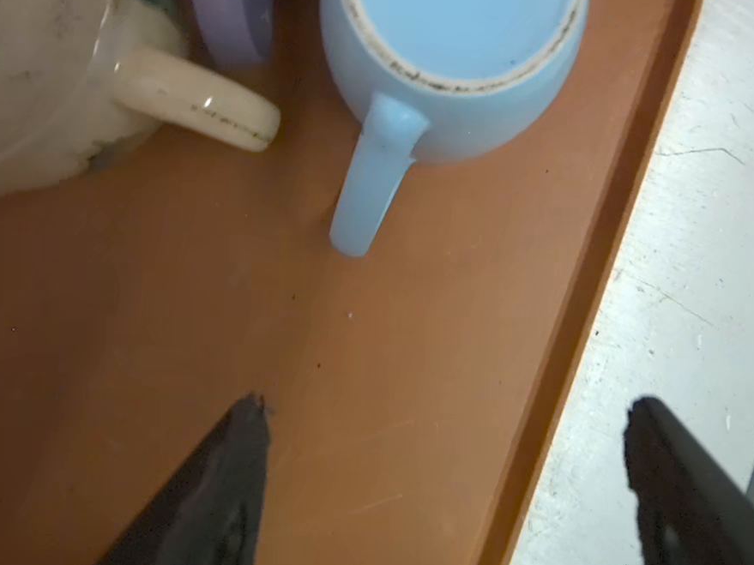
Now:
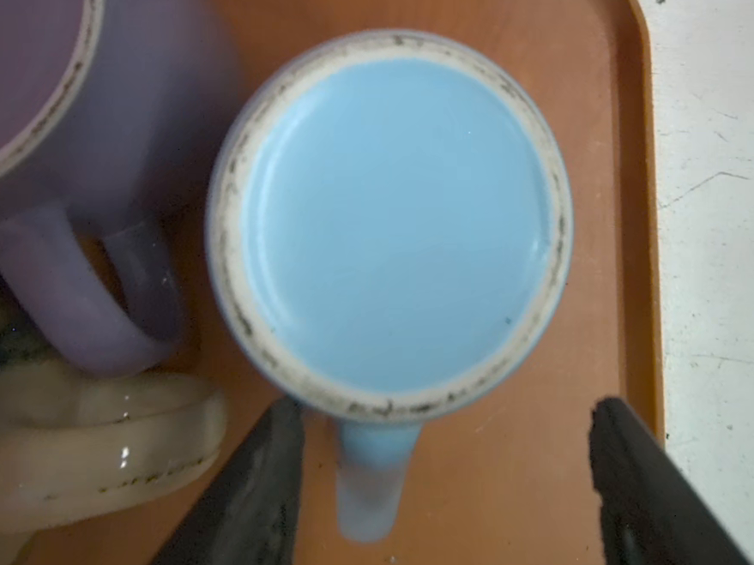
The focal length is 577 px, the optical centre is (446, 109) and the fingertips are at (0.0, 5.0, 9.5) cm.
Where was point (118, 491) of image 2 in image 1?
[201, 115]
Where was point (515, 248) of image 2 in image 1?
[534, 20]
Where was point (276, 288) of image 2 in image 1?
out of view
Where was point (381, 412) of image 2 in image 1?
[410, 76]
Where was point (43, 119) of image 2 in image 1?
out of view
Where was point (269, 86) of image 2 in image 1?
out of view
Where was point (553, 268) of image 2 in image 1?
[556, 41]
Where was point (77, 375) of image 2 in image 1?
[192, 46]
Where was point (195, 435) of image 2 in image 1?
[256, 117]
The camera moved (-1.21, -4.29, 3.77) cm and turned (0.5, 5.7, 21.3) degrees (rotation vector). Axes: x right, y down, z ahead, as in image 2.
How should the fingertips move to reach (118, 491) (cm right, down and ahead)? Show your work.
Same point in image 1: (201, 115)
Lens distortion: small, but non-square pixels can throw off triangulation
Depth by eye ≈ 12.1 cm
Right of the camera ≈ -6.9 cm
Down from the camera ≈ 7.5 cm
From the fingertips = (right, down, depth) - fingertips = (-6.9, 7.5, 12.1) - (0.0, 5.0, 9.5) = (-6.9, 2.5, 2.6) cm
Would closing now pinch that exact spot? no
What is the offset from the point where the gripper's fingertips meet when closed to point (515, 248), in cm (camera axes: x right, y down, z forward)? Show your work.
Same point in image 1: (534, 20)
Lens distortion: small
Without the rotation = (534, 20) rotated by (-0.5, -5.7, -21.3) degrees = (440, 11)
Shift in y = 11 - 248 = -237 px
Pixels from centre = 11 - 109 = -98 px
Depth = (focal length · move down - pixels from centre · move ahead) / shift = (577 · (-4.29) - (-98) · 3.77) / (-237) = (-2475.33 - (-369.46)) / (-237) = -2105.87 / (-237) = 8.9 cm
Right of the camera = (x - centre x) · depth / focal length = (515 - 446) · 8.9 / 577 = 1.1 cm
Down from the camera = (y - centre y) · depth / focal length = (248 - 109) · 8.9 / 577 = 2.1 cm
From the fingertips = (right, down, depth) - fingertips = (1.1, 2.1, 8.9) - (0.0, 5.0, 9.5) = (1.1, -2.9, -0.6) cm
Would closing now pinch that exact spot? no
